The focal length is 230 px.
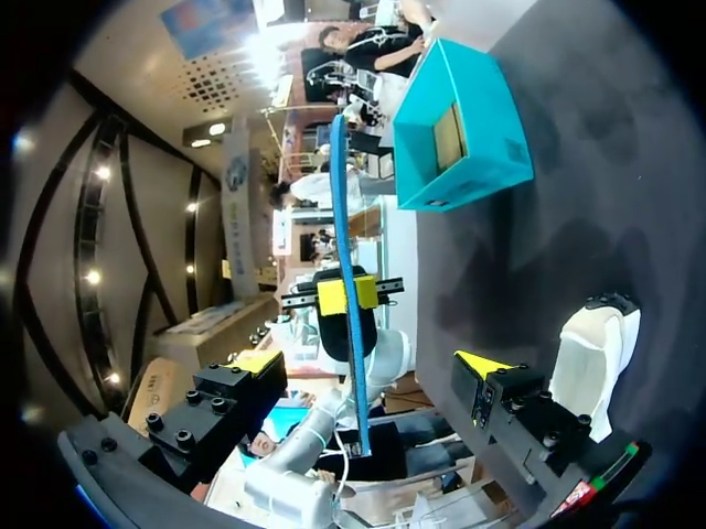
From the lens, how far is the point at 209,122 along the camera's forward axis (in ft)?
14.564

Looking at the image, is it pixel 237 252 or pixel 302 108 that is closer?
pixel 302 108

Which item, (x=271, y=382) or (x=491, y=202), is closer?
(x=271, y=382)

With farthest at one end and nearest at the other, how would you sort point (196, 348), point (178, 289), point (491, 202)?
point (178, 289)
point (196, 348)
point (491, 202)

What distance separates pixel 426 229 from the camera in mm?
785

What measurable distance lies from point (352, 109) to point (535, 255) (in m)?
4.794

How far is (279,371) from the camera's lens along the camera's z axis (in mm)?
98

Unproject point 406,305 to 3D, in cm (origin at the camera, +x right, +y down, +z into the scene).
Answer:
(22.3, 20.7, 136.0)

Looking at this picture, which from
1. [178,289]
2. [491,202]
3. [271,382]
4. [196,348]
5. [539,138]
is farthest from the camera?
[178,289]

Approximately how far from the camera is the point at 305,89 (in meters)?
4.418

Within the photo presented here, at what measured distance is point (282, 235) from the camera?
6200 mm

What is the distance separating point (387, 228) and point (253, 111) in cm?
603.9

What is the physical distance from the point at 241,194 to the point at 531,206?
714.5 cm

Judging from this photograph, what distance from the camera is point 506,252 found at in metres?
0.390

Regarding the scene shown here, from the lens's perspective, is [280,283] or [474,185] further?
[280,283]

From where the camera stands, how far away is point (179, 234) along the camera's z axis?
4496 mm

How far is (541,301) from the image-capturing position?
302 millimetres

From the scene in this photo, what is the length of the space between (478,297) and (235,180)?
23.434 ft

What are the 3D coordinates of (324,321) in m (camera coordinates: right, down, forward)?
(-0.051, 0.058, 0.260)

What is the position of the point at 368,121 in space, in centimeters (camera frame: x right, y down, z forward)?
(-0.1, -306.0, 405.3)

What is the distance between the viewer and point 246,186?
18.836 feet

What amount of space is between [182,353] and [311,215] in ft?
14.915

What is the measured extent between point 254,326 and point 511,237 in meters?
7.181
